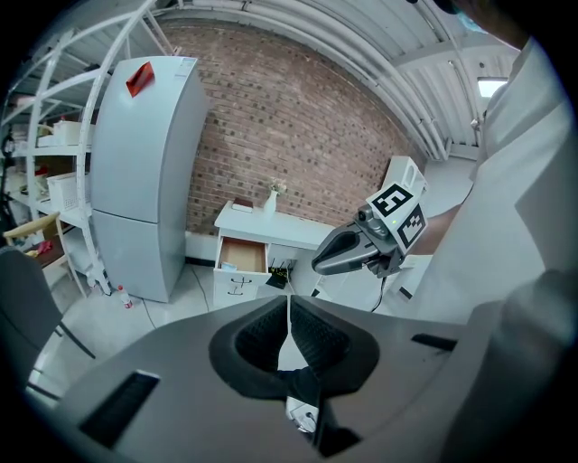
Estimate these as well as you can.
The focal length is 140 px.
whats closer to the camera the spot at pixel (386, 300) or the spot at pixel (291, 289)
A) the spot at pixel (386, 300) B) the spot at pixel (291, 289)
B

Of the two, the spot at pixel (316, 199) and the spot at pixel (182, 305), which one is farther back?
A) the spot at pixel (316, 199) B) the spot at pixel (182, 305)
A

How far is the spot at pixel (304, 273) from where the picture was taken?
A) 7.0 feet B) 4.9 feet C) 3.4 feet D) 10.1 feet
B

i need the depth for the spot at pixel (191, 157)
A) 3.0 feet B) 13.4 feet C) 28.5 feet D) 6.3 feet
A

